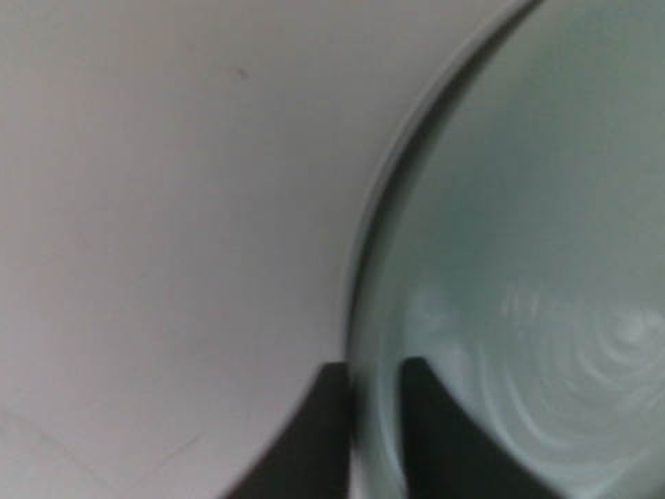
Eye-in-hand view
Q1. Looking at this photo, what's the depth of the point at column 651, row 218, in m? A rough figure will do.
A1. Somewhere near 0.18 metres.

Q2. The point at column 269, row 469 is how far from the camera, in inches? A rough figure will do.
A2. Close to 3 inches.

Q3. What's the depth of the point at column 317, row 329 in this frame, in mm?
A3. The camera is 145 millimetres from the point at column 317, row 329.

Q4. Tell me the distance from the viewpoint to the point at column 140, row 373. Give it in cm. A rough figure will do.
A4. The camera is 14 centimetres from the point at column 140, row 373.

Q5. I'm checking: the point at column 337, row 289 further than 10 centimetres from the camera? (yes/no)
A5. yes

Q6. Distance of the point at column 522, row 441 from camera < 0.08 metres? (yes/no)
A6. no

